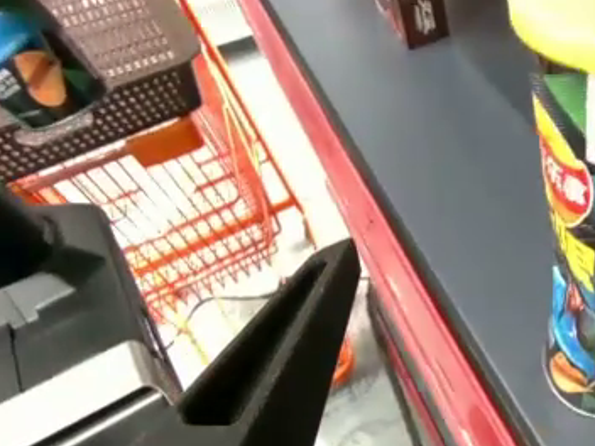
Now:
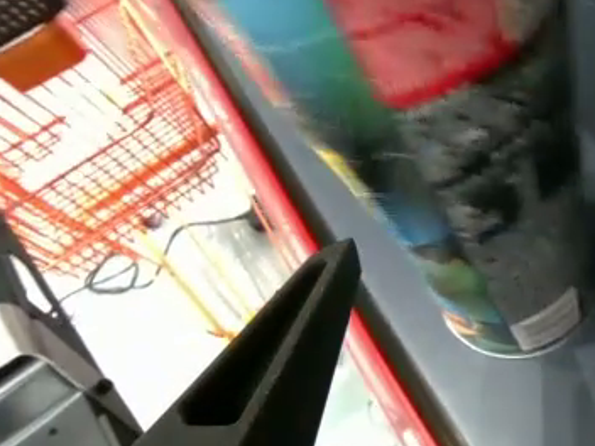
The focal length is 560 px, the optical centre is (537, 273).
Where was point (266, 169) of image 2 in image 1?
[404, 254]
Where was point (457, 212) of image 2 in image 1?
out of view
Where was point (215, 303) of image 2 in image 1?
hidden
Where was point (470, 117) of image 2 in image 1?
out of view
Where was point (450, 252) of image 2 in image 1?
out of view
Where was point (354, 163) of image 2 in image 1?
out of view
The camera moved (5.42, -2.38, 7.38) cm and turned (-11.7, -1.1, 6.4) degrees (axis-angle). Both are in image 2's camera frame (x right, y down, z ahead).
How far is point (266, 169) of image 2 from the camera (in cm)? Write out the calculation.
Match in image 1: (404, 254)
Lens distortion: small
Without the rotation = (404, 254) rotated by (11.7, 1.1, -6.4) degrees = (404, 153)
Parallax in x = 404 - 266 = 138 px
Pixels from centre = 404 - 537 = -133 px
Depth = (focal length * move right - pixels from centre * move ahead) / parallax = (560 * 5.42 - (-133) * 7.38) / 138 = (3035.2 - (-981.54)) / 138 = 4016.74 / 138 = 29.1 cm
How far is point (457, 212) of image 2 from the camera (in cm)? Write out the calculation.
Match in image 1: out of view, so can't triangulate
Depth: about 11.4 cm
